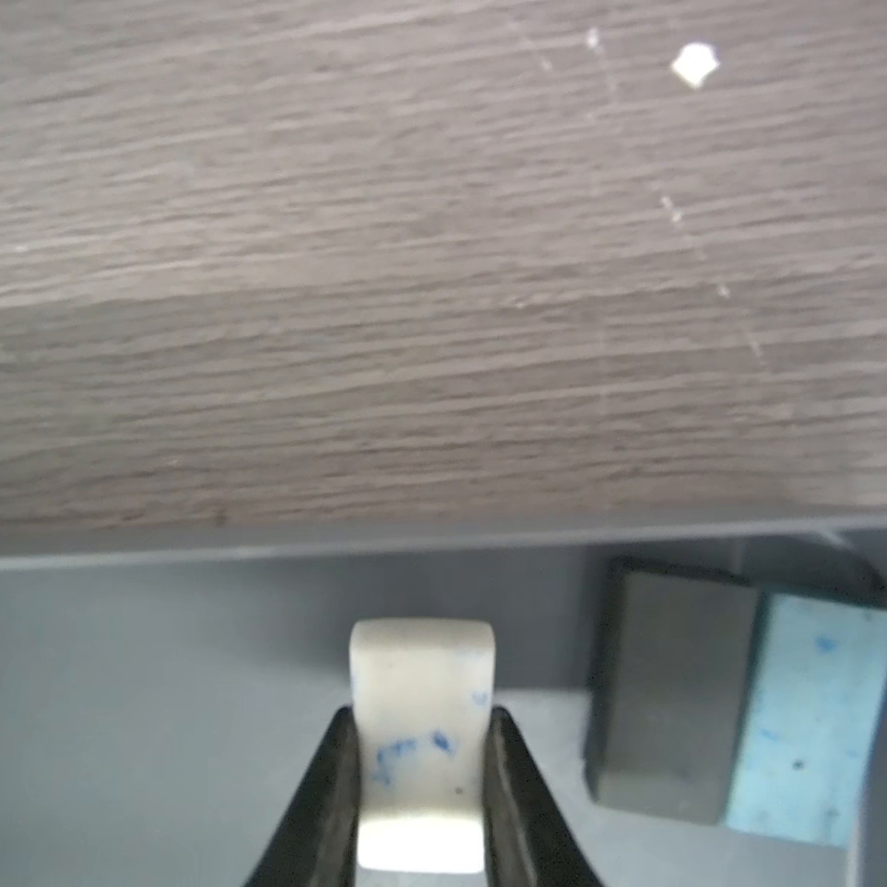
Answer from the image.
Question: Quick check: is the blue eraser at column 826, row 644 less than 40 millimetres wide? Answer in JSON.
Answer: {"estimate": true}

Question: For the blue eraser at column 826, row 644, the stationary target, which direction must the matte dark grey storage box at column 43, row 709 be moved horizontally in the image? Answer in JSON.
Answer: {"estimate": "right"}

Question: To reach the white eraser at column 422, row 663, which way would the blue eraser at column 826, row 644 need to slide across the image, right or left? Answer in JSON.
Answer: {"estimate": "left"}

